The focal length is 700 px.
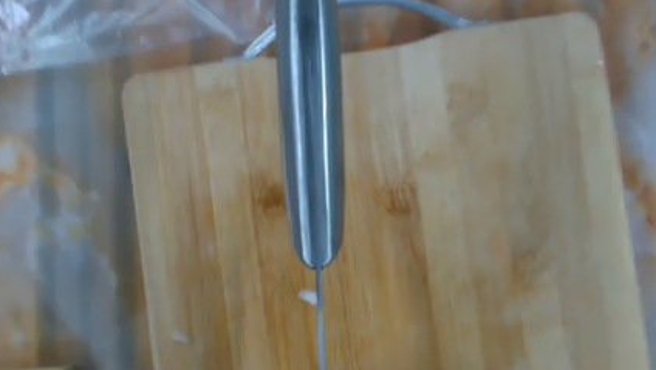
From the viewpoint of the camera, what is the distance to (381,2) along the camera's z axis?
1.197 feet

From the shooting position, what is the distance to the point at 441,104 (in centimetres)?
34.5

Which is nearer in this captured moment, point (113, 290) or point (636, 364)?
point (636, 364)

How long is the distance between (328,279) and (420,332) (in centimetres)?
5.1

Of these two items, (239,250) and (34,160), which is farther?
(34,160)

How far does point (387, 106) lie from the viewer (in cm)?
34.5

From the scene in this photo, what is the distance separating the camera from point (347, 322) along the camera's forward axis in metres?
0.338

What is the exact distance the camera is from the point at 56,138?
0.367m

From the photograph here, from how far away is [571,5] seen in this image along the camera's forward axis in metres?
0.364

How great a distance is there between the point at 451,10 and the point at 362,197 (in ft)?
0.357

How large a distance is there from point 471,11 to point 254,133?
12.9 cm

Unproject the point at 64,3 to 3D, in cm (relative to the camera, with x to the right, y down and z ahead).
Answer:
(-13.5, -9.3, 36.5)

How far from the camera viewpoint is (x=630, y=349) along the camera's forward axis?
1.098 ft

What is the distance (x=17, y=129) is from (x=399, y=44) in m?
0.203

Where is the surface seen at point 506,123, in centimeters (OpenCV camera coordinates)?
(8.7, -3.0, 34.3)

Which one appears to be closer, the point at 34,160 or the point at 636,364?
the point at 636,364

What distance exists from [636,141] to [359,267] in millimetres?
156

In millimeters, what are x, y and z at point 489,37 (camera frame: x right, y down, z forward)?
(79, -72, 347)

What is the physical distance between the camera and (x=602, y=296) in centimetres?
33.6

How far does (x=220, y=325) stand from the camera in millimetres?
340

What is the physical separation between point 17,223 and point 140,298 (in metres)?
0.075
